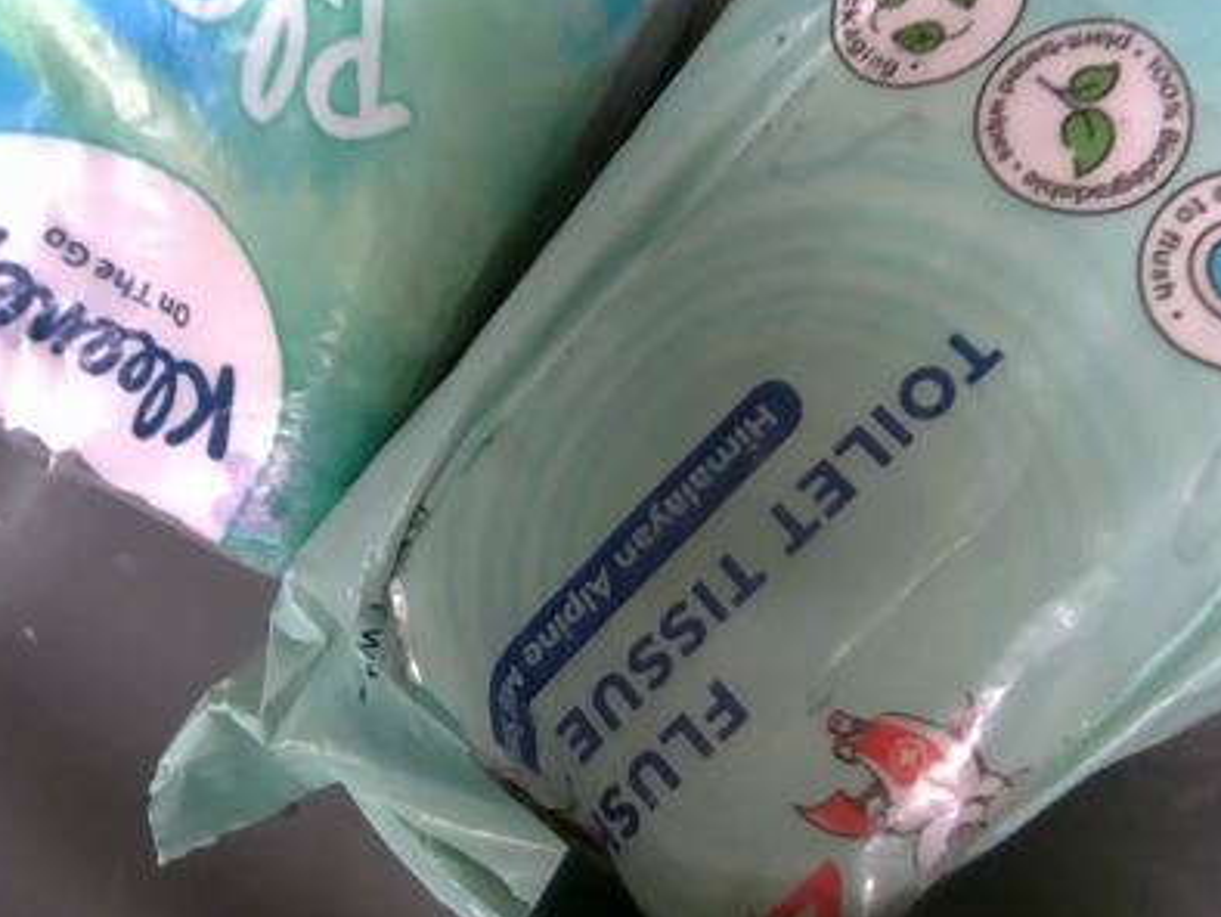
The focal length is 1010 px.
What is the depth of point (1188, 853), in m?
0.097
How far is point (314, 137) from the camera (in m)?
0.081
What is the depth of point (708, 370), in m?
0.079
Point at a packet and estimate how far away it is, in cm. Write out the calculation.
Pixel: (1095, 320)
Opposite edges: (668, 93), (1094, 769)
Apparent size = sqrt((1094 - 668)^2 + (769 - 93)^2) = 799 px
True size: about 6.3 cm
Depth = focal length * true size / apparent size = 1010 * 6.3 / 799 = 8.0 cm
